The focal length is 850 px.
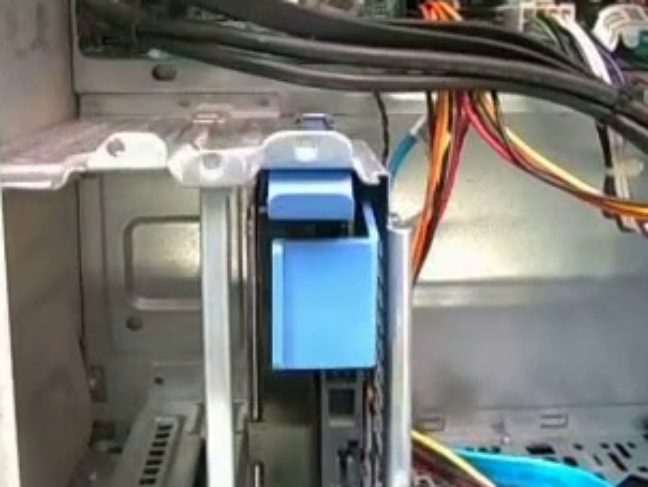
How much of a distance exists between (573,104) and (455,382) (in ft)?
0.467

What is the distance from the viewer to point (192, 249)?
0.325m

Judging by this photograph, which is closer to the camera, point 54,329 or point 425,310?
point 54,329

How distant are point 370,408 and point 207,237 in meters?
0.051

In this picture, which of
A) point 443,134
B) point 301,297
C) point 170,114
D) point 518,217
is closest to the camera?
point 301,297

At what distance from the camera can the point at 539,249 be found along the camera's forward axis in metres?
0.335

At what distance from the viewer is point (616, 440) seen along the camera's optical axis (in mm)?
344

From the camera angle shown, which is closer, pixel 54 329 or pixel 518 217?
pixel 54 329

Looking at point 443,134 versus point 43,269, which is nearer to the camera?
point 443,134

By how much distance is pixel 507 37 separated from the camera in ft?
0.793

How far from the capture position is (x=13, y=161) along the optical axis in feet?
0.588

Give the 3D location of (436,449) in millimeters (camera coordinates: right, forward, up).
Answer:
(30, 227, -53)

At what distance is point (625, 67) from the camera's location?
304mm

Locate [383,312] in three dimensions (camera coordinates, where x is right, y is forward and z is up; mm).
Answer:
(13, 183, -14)

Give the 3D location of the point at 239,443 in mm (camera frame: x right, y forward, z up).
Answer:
(-18, 183, -42)

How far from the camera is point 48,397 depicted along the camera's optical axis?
0.872 feet

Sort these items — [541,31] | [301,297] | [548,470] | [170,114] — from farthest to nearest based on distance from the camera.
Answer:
1. [170,114]
2. [541,31]
3. [548,470]
4. [301,297]

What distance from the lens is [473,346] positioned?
1.125ft

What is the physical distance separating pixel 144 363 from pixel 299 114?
0.372 feet

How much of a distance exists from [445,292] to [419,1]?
0.116 meters

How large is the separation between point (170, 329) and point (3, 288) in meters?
0.174

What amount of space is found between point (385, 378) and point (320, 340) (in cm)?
2.2

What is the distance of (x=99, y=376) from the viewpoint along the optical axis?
331mm
